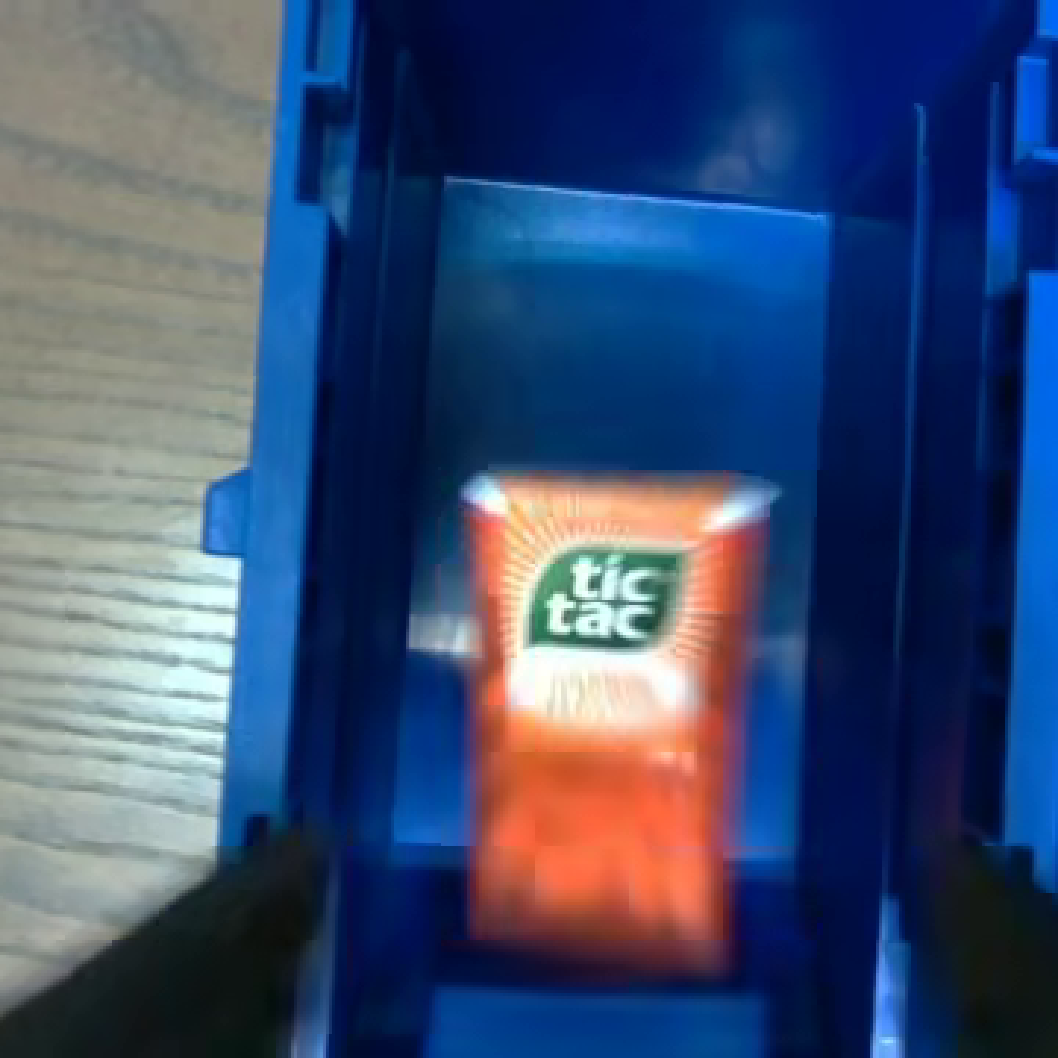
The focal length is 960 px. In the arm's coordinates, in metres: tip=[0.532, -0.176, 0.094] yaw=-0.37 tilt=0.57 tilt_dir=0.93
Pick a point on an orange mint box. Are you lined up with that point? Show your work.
Orange mint box: at (606, 724)
Where the gripper would land: (573, 786)
Offset right in the picture ≈ 0.005 m
Offset up in the picture ≈ 0.009 m
Picture right, in the arm's axes = (cos(yaw), sin(yaw)) = (cos(-0.37), sin(-0.37)) = (0.932, -0.362)
Picture up, in the arm's axes = (-sin(yaw), cos(yaw)) = (0.362, 0.932)
Move = offset right * picture right + offset up * picture up = 0.005 * (0.932, -0.362) + 0.009 * (0.362, 0.932) = (0.008, 0.007) m
Target = tip + move = (0.532, -0.176) + (0.008, 0.007) = (0.540, -0.169) m
Distance to move = sqrt(0.008^2 + 0.007^2) = 0.011 m
Lined up (within 0.02 m)? 0.011 < 0.02, so yes
